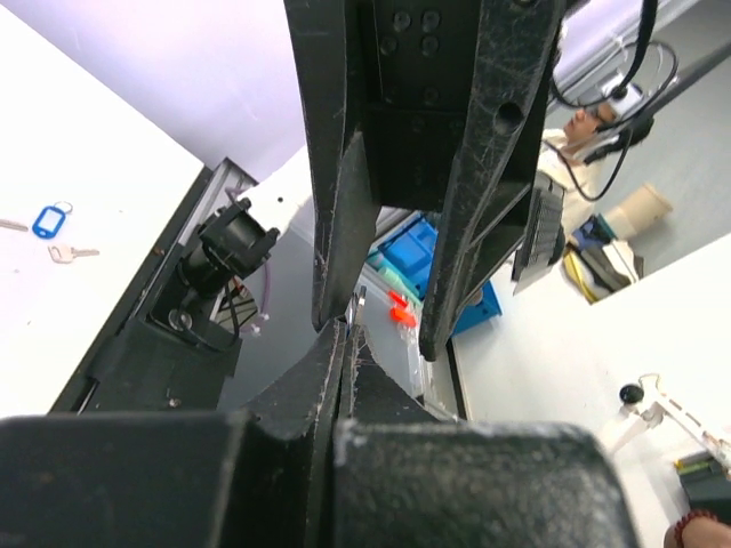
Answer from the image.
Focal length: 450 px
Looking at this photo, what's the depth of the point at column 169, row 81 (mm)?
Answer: The point at column 169, row 81 appears at a camera distance of 723 mm.
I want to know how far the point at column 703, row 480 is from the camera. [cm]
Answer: The point at column 703, row 480 lies at roughly 171.5 cm from the camera.
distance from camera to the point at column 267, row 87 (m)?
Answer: The estimated depth of the point at column 267, row 87 from the camera is 0.733 m.
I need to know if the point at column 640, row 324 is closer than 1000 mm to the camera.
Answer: no
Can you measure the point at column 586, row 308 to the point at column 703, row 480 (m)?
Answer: The real-world distance between the point at column 586, row 308 and the point at column 703, row 480 is approximately 0.984 m.
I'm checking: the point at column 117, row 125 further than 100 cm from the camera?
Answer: no
